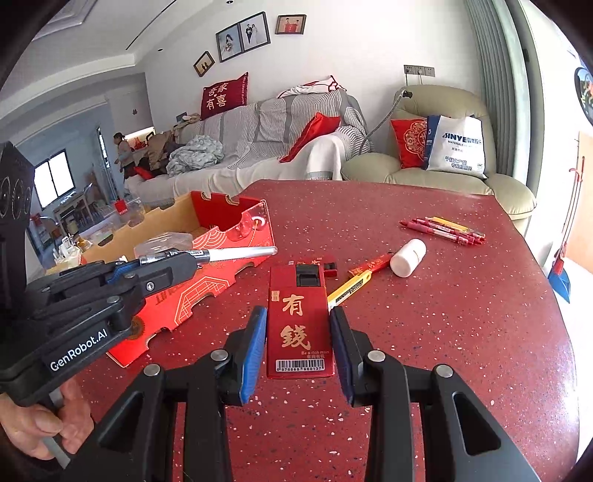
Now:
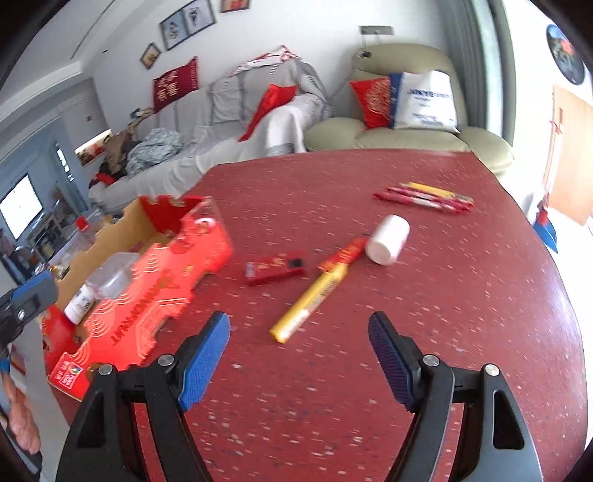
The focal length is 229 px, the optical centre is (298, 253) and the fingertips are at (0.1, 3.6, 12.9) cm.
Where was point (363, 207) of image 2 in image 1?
[390, 231]
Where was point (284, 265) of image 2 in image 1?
[320, 266]
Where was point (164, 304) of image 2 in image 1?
[210, 281]
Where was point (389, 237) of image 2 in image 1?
[409, 254]
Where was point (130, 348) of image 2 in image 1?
[169, 313]
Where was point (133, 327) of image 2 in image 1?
[176, 294]
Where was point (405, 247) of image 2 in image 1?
[422, 266]
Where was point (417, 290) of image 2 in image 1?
[428, 299]
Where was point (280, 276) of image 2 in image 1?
[316, 274]
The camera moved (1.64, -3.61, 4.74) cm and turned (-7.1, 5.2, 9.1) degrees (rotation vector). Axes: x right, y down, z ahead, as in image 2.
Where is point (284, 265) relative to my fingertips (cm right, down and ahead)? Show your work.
In image 1: (320, 266)
Lens distortion: small
Without the rotation = (320, 266) rotated by (7.1, -5.2, -9.1) degrees = (299, 236)
Parallax in y = 236 − 265 = -29 px
Pixels from centre = 236 − 253 = -17 px
Depth = (focal length × move down − pixels from centre × move ahead) / parallax = (229 × (-3.61) − (-17) × 4.74) / (-29) = (-826.69 − (-80.58)) / (-29) = -746.11 / (-29) = 25.7 cm
Right of the camera = (x − centre x) × depth / focal length = (284 − 298) × 25.7 / 229 = -1.6 cm
Down from the camera = (y − centre y) × depth / focal length = (265 − 253) × 25.7 / 229 = 1.3 cm
Offset = (right, down, depth) − fingertips = (-1.6, 1.3, 25.7) − (0.1, 3.6, 12.9) = (-1.7, -2.3, 12.8) cm
Is that point where the fingertips would close? no
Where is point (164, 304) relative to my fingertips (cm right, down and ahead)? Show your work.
In image 1: (210, 281)
Lens distortion: too large to triangulate
Depth by eye ≈ 22.2 cm
Right of the camera ≈ -15.1 cm
Down from the camera ≈ 5.7 cm
Offset = (right, down, depth) − fingertips = (-15.1, 5.7, 22.2) − (0.1, 3.6, 12.9) = (-15.2, 2.1, 9.3) cm
Is that point where the fingertips would close? no
